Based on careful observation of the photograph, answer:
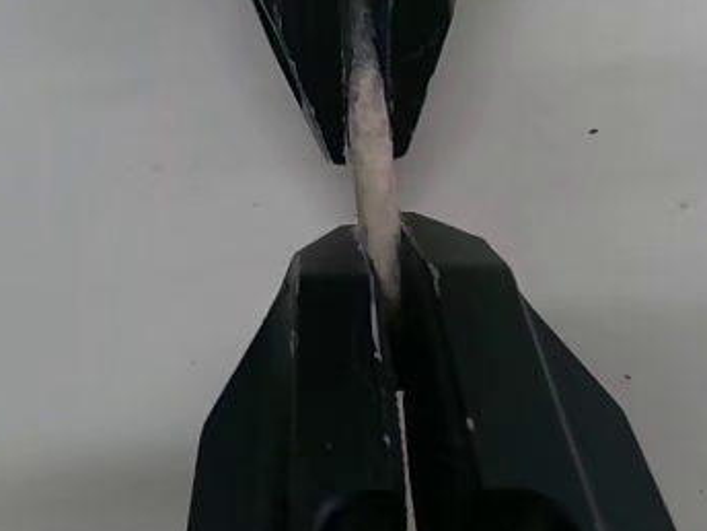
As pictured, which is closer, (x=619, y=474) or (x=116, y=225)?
(x=619, y=474)

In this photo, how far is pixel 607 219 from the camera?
12.2 centimetres

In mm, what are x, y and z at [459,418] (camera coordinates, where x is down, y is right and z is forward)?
(12, 8, 65)

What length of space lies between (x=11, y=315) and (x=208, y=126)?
0.04 metres

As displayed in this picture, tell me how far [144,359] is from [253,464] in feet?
0.18

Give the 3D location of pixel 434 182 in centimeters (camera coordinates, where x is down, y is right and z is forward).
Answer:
(-1.3, 1.2, 12.1)

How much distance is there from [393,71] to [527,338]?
0.118 feet

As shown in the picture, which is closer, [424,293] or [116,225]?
[424,293]

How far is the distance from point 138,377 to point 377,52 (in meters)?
0.06

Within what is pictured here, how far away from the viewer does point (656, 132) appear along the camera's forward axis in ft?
0.41

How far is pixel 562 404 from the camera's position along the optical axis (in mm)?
68

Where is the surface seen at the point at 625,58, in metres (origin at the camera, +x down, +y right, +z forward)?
(-0.033, 0.044, 0.129)

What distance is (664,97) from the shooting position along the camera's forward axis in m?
0.13

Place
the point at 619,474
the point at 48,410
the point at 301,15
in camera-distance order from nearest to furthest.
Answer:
the point at 619,474, the point at 301,15, the point at 48,410

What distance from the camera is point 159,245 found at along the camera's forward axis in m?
0.12

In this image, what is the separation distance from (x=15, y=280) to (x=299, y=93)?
0.06 metres

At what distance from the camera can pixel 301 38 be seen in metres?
0.09

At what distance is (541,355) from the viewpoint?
70 mm

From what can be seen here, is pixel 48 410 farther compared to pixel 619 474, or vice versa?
pixel 48 410

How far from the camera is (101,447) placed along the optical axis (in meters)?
0.11

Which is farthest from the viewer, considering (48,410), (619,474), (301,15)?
(48,410)

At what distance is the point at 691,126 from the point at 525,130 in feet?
0.09

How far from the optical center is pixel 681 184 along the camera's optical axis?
12.5 centimetres
